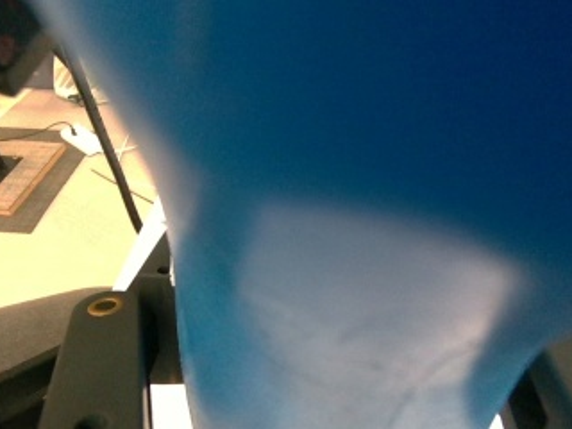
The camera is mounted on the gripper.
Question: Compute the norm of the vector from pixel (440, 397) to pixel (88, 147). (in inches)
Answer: 68.5 inches

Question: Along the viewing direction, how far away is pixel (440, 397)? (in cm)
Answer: 7.1 centimetres

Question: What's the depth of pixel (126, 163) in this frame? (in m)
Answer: 1.542 metres

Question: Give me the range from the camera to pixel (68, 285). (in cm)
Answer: 111.8 centimetres

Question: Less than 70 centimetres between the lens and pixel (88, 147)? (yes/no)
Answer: no

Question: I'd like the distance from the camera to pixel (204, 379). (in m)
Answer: 0.077 metres

